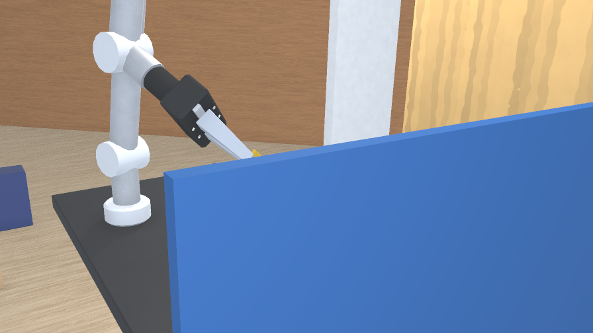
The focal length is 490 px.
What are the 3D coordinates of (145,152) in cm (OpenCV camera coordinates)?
(-27.3, -2.6, 89.7)

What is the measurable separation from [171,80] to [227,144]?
0.142 meters

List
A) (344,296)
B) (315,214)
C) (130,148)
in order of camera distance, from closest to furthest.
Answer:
1. (315,214)
2. (344,296)
3. (130,148)

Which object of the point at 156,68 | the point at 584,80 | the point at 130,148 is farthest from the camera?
the point at 584,80

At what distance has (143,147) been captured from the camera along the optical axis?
89.3 cm

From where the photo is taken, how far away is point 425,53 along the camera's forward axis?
148.2 cm

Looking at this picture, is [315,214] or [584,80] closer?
[315,214]

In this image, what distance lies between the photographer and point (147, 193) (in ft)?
3.461

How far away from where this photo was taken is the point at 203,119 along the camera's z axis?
0.713 metres

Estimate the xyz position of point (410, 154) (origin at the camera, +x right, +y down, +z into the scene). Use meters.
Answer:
(0.118, -0.013, 0.515)

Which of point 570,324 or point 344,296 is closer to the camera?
point 344,296

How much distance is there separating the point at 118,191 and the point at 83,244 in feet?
0.367

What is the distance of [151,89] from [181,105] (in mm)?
102

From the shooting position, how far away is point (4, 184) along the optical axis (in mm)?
2398

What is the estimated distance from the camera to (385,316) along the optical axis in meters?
0.567

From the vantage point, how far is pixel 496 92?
130.8 centimetres

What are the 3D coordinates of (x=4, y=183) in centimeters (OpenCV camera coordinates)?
(-141.6, 8.2, 239.6)

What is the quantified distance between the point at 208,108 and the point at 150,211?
0.304 m

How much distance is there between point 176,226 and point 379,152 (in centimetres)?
21.3

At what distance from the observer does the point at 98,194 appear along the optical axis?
3.411 feet

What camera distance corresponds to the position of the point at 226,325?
17.19 inches

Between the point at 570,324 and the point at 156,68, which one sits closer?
the point at 156,68

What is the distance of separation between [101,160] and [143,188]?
0.214 meters
